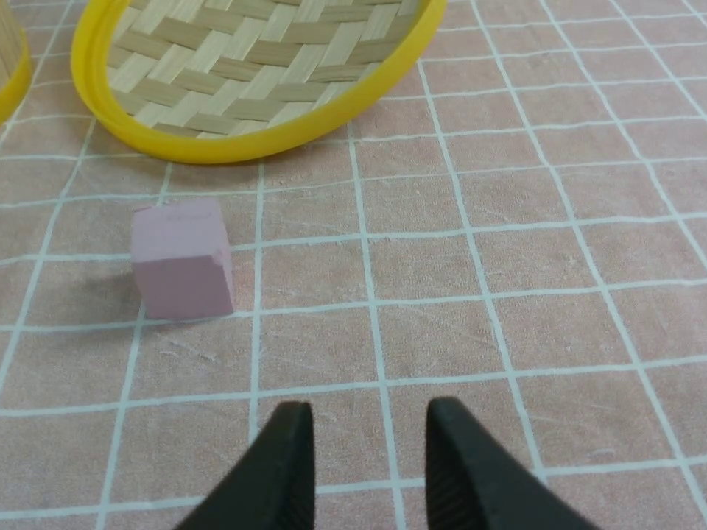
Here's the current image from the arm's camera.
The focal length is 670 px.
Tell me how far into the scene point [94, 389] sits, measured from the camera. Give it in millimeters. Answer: 252
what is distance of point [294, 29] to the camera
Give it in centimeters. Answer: 40
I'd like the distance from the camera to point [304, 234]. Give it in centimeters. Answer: 31
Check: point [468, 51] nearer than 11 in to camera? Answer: no
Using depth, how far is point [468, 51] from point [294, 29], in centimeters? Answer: 11
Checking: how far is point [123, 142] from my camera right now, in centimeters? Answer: 37
